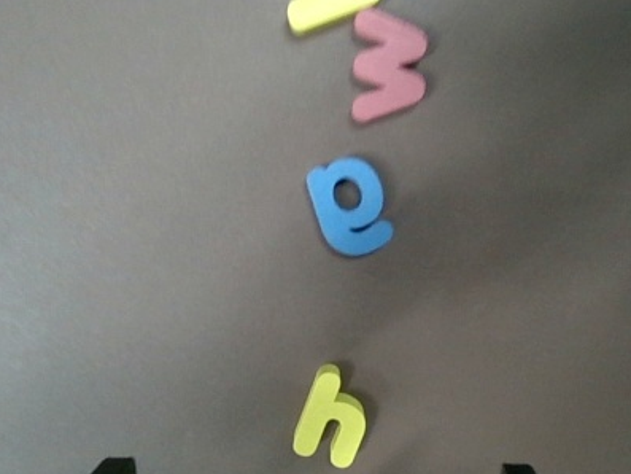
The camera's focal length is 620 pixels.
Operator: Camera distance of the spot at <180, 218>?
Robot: 21.8 centimetres or so.
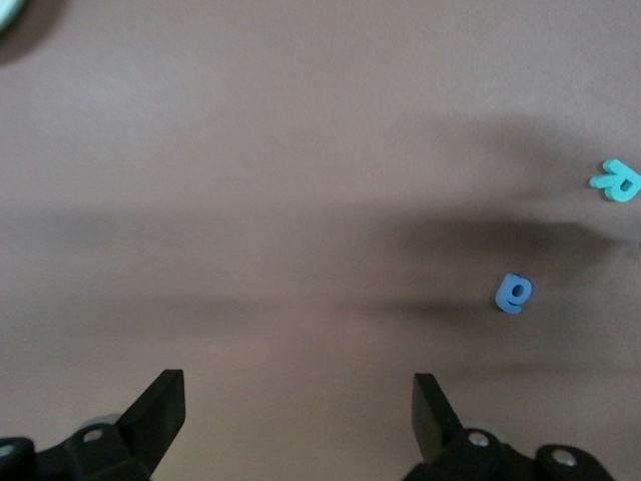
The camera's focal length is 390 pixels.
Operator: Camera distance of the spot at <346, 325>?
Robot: 34.9 centimetres or so.
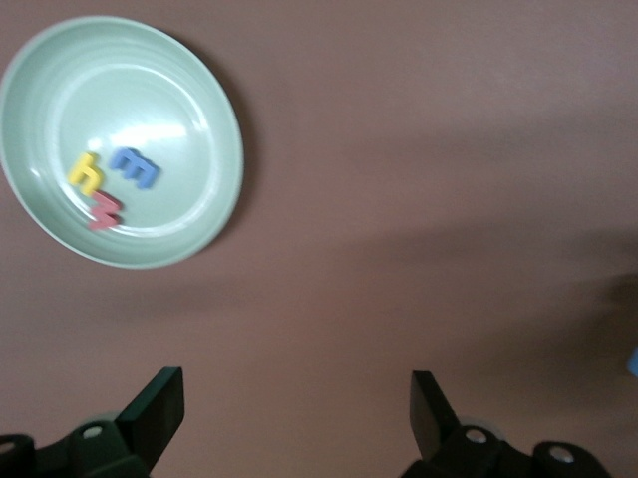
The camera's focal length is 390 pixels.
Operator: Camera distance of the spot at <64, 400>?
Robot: 40.9 centimetres or so.
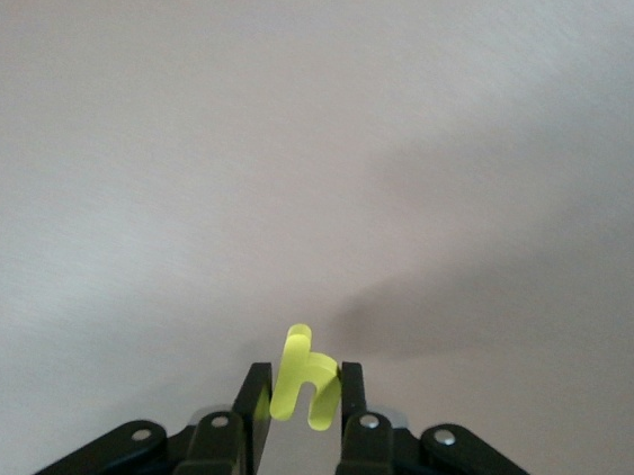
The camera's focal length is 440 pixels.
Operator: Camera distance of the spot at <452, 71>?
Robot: 18.2 centimetres or so.
